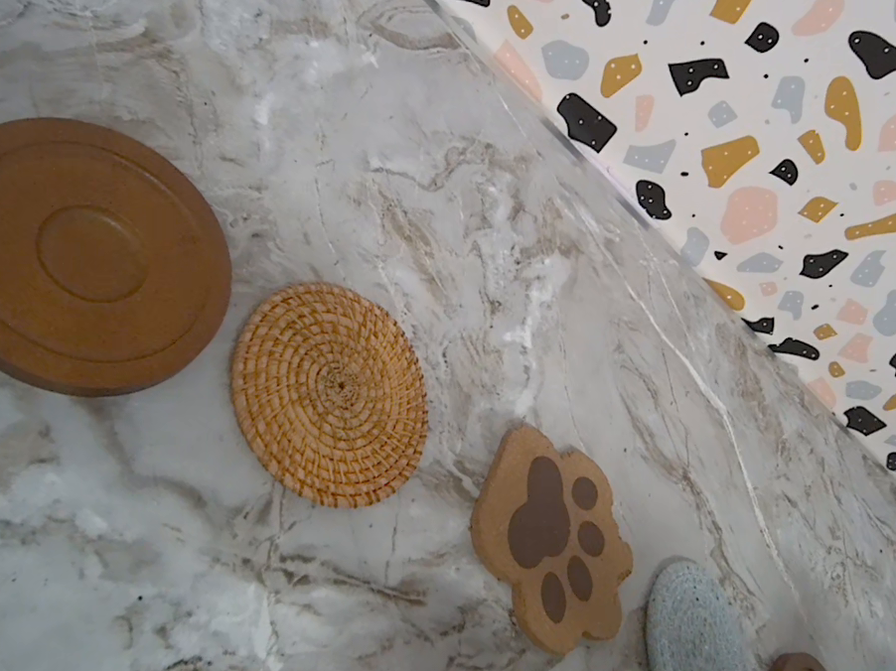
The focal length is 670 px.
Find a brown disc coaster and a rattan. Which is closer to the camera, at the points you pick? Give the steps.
Brown disc coaster: at (72, 254), depth ≈ 26.5 cm
Rattan: at (330, 406), depth ≈ 32.3 cm
Comparison: 26.5 < 32.3
Closer to the camera: brown disc coaster
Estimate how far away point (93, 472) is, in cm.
25.3
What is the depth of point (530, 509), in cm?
38.7
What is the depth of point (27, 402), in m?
0.245
